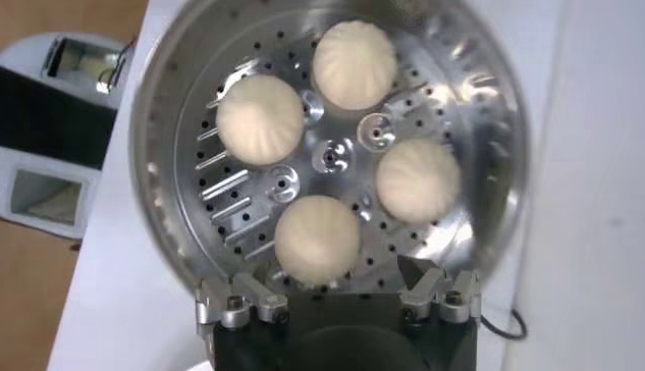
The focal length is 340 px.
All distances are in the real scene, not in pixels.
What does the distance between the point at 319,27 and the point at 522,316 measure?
45.9cm

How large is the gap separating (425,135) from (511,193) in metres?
0.098

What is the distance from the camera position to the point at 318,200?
0.277 meters

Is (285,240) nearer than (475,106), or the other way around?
(285,240)

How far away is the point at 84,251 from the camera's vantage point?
0.429m

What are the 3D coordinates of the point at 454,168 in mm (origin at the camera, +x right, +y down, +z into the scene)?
(112, -14, 283)

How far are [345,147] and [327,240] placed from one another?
99 millimetres

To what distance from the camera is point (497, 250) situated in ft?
0.800

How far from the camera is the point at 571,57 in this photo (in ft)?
1.657

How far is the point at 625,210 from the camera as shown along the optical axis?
0.480 metres

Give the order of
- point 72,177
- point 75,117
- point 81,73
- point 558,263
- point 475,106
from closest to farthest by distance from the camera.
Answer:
point 475,106
point 558,263
point 75,117
point 72,177
point 81,73

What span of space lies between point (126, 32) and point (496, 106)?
130.5 cm

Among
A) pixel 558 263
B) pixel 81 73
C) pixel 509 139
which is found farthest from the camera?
pixel 81 73

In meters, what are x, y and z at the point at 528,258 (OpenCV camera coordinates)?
(0.293, 0.104, 0.469)

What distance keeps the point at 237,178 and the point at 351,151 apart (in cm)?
10.8

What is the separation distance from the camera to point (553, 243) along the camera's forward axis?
0.470 metres

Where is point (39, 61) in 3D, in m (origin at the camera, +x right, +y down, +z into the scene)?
(-0.788, -0.344, 0.942)

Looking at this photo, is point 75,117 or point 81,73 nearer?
point 75,117

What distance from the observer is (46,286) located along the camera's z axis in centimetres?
110.4

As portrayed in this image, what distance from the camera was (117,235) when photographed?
0.435 meters

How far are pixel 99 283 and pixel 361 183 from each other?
36.5 cm

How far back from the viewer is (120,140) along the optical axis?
447 mm

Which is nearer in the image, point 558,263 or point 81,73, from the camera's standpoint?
point 558,263
